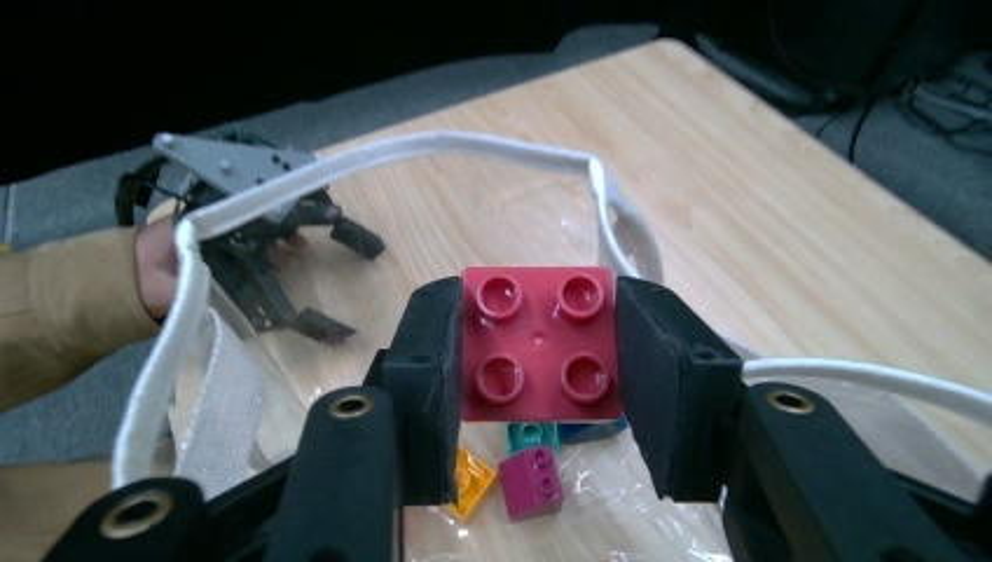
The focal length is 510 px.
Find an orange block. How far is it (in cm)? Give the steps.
Location: (473, 474)
Edge pixels: (466, 521), (478, 459)
Size in pixels = sqrt((478 - 466)**2 + (521 - 459)**2) = 63 px
Real size ~ 3.5 cm
Distance = focal length * real size / size in pixels = 510 * 3.5 / 63 = 28.3 cm
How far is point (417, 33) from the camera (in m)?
1.383
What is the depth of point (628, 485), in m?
0.308
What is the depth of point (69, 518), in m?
0.349
